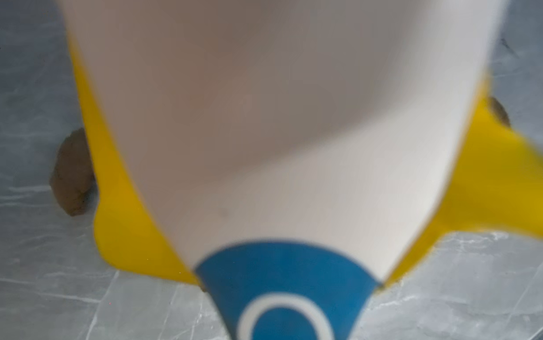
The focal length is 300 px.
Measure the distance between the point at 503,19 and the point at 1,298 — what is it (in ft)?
0.979

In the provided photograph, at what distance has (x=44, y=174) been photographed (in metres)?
0.150

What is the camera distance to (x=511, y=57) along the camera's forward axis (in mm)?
169

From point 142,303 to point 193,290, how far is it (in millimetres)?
26

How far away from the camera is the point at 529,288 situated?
0.587 feet

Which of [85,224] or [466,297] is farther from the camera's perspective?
[466,297]

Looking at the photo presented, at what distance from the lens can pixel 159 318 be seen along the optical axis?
15.9 cm

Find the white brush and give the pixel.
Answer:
[278,98]

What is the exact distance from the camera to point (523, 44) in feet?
0.555

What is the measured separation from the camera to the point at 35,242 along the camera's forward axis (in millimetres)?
151

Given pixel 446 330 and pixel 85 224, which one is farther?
pixel 446 330

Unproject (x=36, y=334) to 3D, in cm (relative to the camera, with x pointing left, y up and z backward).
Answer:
(11.8, -7.9, -15.3)

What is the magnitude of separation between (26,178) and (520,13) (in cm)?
27.3

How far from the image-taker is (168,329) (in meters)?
0.160

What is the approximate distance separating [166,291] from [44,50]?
0.120m

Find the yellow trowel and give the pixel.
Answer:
[522, 196]

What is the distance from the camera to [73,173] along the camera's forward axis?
14.9 centimetres

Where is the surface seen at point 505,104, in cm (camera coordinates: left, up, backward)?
(-13.9, 3.6, -17.0)

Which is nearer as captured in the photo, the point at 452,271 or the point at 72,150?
the point at 72,150
